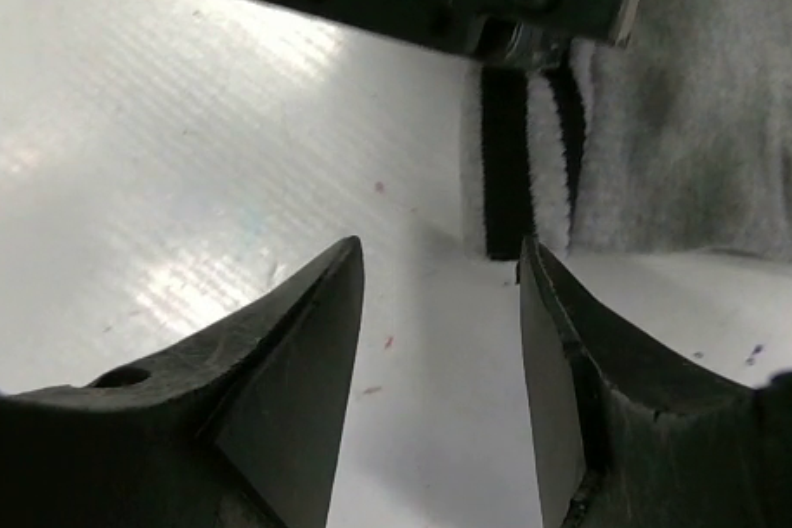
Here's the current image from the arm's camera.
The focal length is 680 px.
Please estimate the fingertips' distance from the grey sock @ (789, 73).
0.122 m
